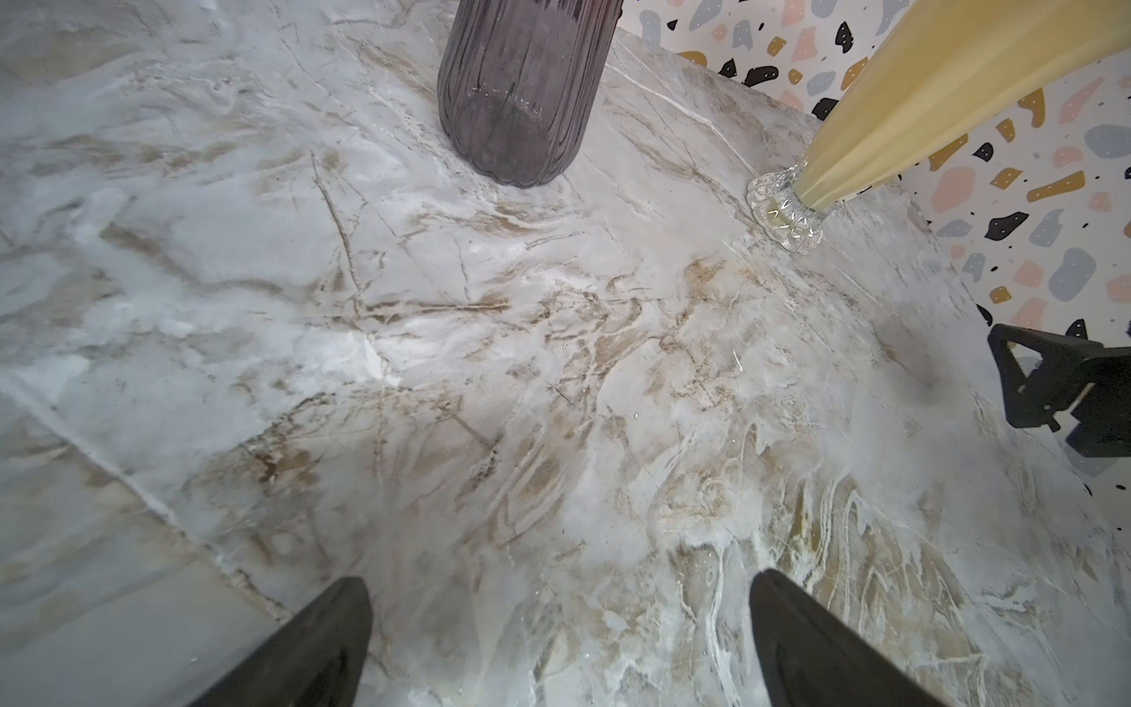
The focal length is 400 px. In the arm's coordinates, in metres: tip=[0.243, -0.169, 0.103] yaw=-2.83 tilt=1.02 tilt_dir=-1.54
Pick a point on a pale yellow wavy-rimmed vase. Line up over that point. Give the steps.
Pale yellow wavy-rimmed vase: pixel (918, 104)
Going straight down, the gripper lands at: (471, 594)
Error right in the image: about 0.255 m
Error up in the image: about 0.282 m
Image right, in the arm's axes = (cos(yaw), sin(yaw)) = (cos(-2.83), sin(-2.83)) = (-0.952, -0.307)
Image up, in the arm's axes = (-sin(yaw), cos(yaw)) = (0.307, -0.952)
Move = error right * image right + error up * image up = 0.255 * (-0.952, -0.307) + 0.282 * (0.307, -0.952) = (-0.156, -0.347) m
Goal = tip + move = (0.243, -0.169) + (-0.156, -0.347) = (0.087, -0.516) m
Length of the move = sqrt((-0.156)^2 + (-0.347)^2) = 0.380 m
Already lined up (within 0.02 m)? 0.380 >= 0.02, so no
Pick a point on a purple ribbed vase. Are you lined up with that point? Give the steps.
Purple ribbed vase: pixel (519, 92)
Going straight down, the gripper lands at: (471, 594)
Error right in the image: about -0.010 m, after correcting for the viewing angle (in raw pixels, the point is right of the landing spot)
Error up in the image: about 0.239 m
Image right, in the arm's axes = (cos(yaw), sin(yaw)) = (cos(-2.83), sin(-2.83)) = (-0.952, -0.307)
Image up, in the arm's axes = (-sin(yaw), cos(yaw)) = (0.307, -0.952)
Move = error right * image right + error up * image up = -0.010 * (-0.952, -0.307) + 0.239 * (0.307, -0.952) = (0.083, -0.224) m
Goal = tip + move = (0.243, -0.169) + (0.083, -0.224) = (0.326, -0.393) m
Length of the move = sqrt(0.083^2 + (-0.224)^2) = 0.239 m
Lined up (within 0.02 m)? 0.239 >= 0.02, so no
